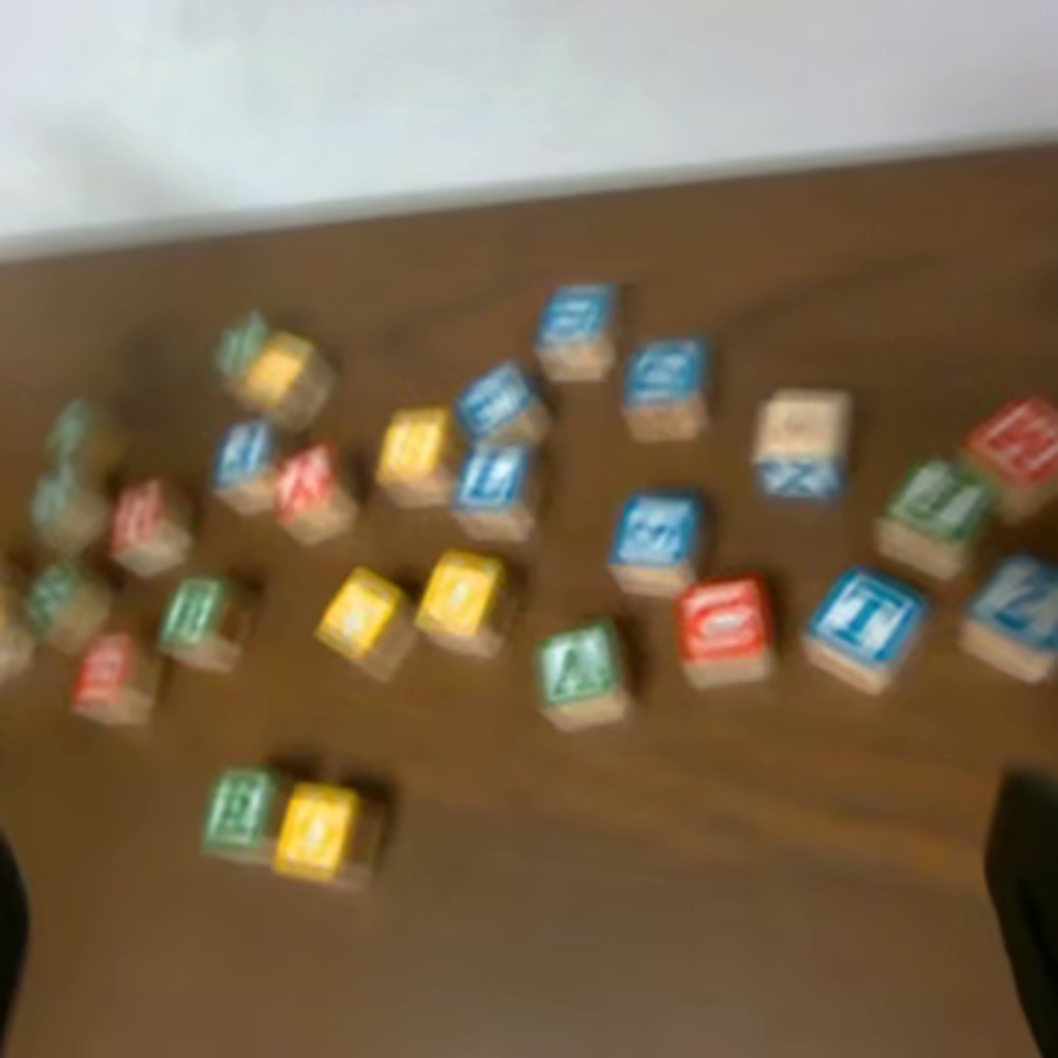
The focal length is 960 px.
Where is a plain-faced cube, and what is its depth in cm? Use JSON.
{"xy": [1033, 603], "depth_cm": 32.8}
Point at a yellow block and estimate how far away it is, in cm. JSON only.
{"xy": [321, 809], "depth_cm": 39.6}
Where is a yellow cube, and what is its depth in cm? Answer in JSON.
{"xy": [368, 621], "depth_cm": 42.8}
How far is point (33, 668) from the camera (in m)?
0.536
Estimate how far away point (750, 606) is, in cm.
36.4
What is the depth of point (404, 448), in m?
0.466
